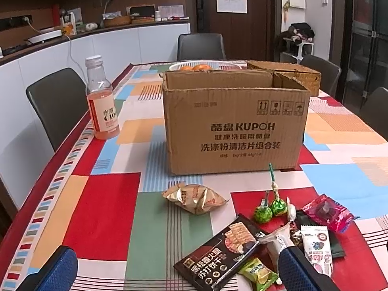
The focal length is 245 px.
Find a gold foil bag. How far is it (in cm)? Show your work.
Pixel: (195, 197)
Edges: (168, 188), (220, 207)
Apparent size = sqrt((220 - 168)^2 + (207 - 188)^2) = 55 px
Real size: about 7.8 cm
Depth = focal length * real size / apparent size = 245 * 7.8 / 55 = 34.7 cm
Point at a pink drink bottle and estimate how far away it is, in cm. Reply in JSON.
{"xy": [102, 100], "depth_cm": 49.6}
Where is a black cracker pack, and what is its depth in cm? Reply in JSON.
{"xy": [222, 260], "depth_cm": 26.3}
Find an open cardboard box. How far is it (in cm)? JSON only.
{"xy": [234, 125], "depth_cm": 35.6}
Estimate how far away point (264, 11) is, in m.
2.08
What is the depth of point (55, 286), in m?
0.08
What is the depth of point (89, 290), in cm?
25.2
